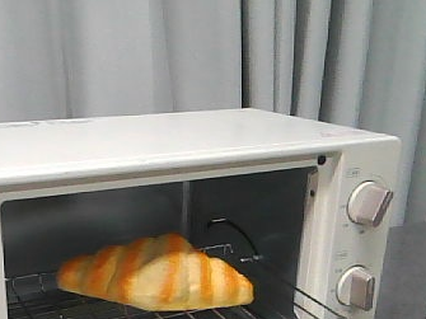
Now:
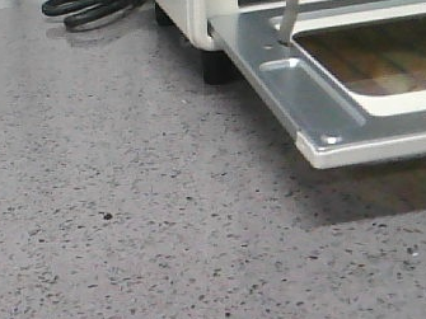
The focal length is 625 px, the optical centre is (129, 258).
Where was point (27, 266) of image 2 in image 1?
out of view
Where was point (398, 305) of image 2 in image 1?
out of view
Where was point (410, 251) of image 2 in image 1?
out of view
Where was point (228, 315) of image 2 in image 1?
out of view
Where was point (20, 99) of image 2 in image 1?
out of view
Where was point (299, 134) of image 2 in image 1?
out of view
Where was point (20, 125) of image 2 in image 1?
out of view
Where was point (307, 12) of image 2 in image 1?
out of view
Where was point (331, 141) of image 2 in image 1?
out of view
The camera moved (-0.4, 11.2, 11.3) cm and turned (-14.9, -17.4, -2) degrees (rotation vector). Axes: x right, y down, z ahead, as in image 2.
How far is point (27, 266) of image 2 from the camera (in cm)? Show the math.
Same point in image 1: out of view, so can't triangulate
Depth by eye ≈ 24.0 cm
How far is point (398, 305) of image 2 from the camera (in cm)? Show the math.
Same point in image 1: out of view, so can't triangulate
Depth by eye ≈ 20.0 cm
